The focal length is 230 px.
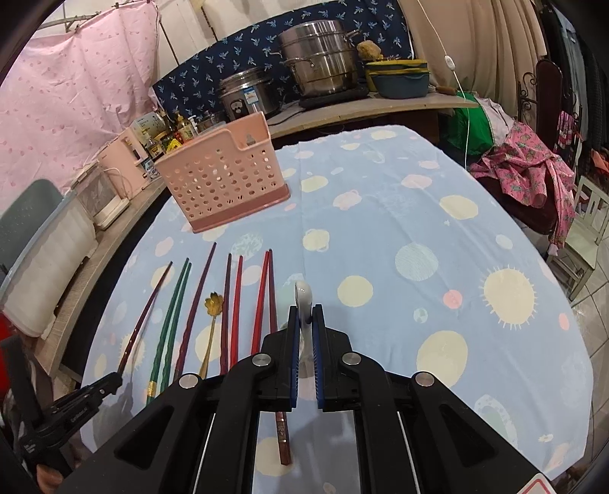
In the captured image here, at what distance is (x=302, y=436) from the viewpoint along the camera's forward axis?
0.458 feet

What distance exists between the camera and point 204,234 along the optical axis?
37.2 cm

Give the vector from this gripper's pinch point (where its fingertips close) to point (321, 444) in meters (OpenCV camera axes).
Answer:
(0.010, 0.102, 0.003)

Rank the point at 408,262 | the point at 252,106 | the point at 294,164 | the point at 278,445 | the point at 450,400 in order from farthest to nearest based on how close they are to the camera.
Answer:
the point at 252,106 → the point at 294,164 → the point at 408,262 → the point at 278,445 → the point at 450,400

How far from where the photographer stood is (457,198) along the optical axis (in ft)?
0.87

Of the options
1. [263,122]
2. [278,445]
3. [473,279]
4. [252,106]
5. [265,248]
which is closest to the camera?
[278,445]

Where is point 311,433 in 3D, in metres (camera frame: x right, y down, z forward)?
(0.004, 0.133, 0.141)

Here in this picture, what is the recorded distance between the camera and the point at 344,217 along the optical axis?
0.976ft

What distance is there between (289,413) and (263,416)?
0.02 m

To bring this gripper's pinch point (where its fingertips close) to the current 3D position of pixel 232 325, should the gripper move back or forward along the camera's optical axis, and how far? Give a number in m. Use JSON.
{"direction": "forward", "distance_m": 0.097}

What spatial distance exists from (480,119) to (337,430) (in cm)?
102.7

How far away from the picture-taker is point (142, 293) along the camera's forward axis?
0.32 m

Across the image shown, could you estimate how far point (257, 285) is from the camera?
0.26 meters

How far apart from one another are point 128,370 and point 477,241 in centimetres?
45.5

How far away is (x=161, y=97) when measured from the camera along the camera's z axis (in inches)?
38.51

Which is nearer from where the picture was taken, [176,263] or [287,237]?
[287,237]

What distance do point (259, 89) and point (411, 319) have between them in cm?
102.8

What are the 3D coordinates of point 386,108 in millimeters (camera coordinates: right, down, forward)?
(246, -448, 588)

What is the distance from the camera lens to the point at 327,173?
0.40 metres

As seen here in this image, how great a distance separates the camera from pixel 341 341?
0.09m

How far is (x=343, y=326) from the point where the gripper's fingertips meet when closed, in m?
0.08

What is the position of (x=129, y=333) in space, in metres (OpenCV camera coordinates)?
(-0.260, 0.114, 0.262)

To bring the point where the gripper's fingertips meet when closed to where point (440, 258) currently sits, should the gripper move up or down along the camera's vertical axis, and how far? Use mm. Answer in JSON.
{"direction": "up", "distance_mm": 33}

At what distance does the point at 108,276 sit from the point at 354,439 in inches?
23.29

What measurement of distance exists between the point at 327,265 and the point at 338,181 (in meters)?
0.18

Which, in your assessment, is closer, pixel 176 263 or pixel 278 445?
pixel 278 445

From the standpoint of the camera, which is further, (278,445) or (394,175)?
(394,175)
